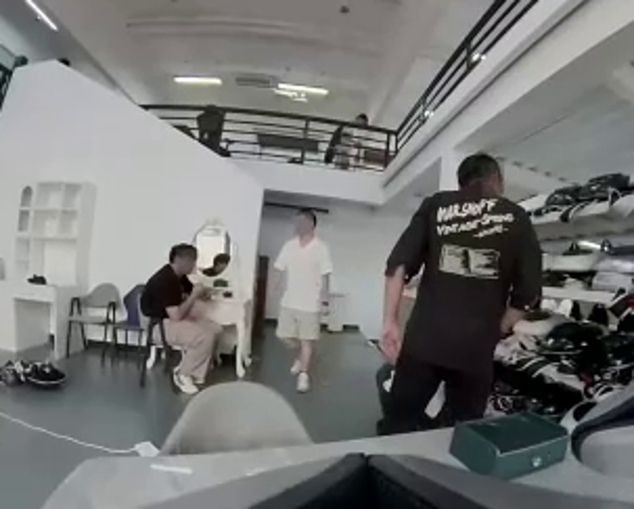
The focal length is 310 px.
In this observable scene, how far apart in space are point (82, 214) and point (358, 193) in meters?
3.82

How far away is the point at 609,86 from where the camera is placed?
134.1 cm

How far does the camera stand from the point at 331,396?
2755mm

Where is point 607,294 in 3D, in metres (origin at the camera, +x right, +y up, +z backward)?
(1.282, -0.139, -1.054)

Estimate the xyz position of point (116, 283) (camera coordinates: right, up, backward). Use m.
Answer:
(-2.366, -0.288, -3.477)

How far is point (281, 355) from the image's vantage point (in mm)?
4039

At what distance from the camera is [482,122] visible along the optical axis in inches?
87.66

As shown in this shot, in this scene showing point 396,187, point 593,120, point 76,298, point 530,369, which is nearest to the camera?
point 530,369

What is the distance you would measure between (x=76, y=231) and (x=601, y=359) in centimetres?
473.1

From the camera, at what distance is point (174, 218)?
3.58 metres

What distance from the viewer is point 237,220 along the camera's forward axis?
3.65m

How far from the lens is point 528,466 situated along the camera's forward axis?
1.544 ft

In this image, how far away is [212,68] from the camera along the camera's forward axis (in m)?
7.50

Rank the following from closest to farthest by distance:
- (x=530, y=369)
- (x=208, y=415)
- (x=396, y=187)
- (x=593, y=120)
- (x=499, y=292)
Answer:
1. (x=208, y=415)
2. (x=499, y=292)
3. (x=530, y=369)
4. (x=593, y=120)
5. (x=396, y=187)

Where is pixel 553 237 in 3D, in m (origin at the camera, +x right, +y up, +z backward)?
(1.832, 0.182, -2.086)

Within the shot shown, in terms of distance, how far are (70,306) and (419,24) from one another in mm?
6359

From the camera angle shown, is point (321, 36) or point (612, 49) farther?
point (321, 36)

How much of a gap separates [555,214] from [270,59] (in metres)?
7.52

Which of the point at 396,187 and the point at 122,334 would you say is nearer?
the point at 122,334

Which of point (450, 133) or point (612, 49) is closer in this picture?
point (612, 49)

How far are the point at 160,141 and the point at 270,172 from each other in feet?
5.77

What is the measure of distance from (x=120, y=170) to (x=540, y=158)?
187.85 inches

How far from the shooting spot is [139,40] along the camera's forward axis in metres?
6.39
